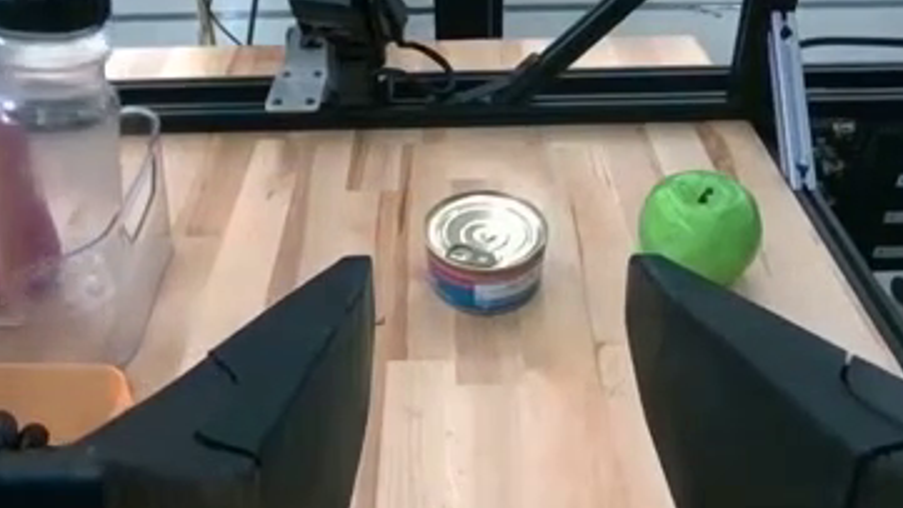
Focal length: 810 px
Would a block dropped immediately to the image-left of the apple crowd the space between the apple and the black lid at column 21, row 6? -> yes
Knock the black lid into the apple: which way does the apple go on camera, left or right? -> right
